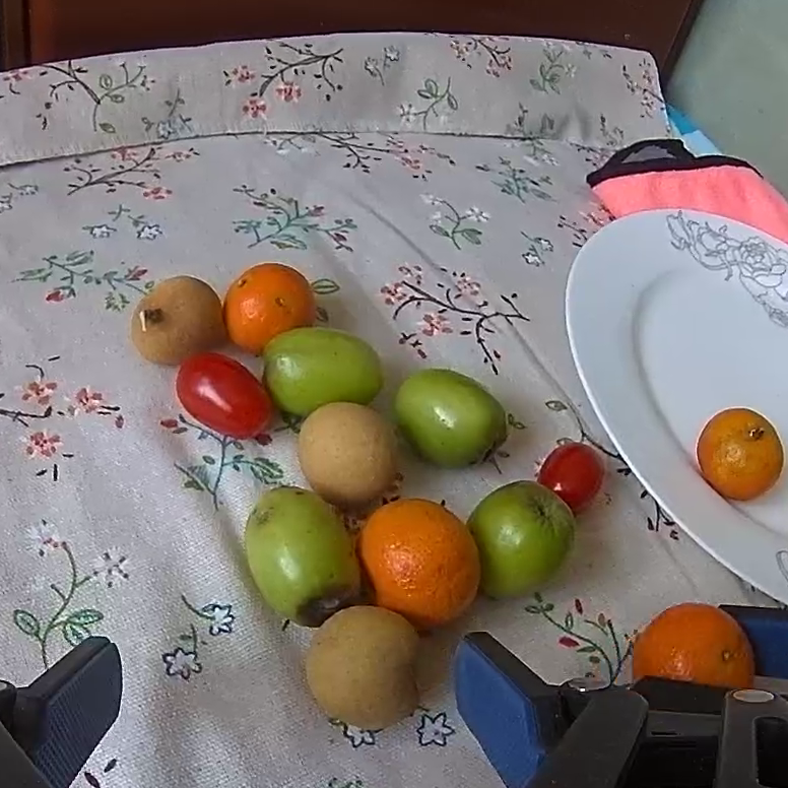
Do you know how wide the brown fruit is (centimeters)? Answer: 2.6
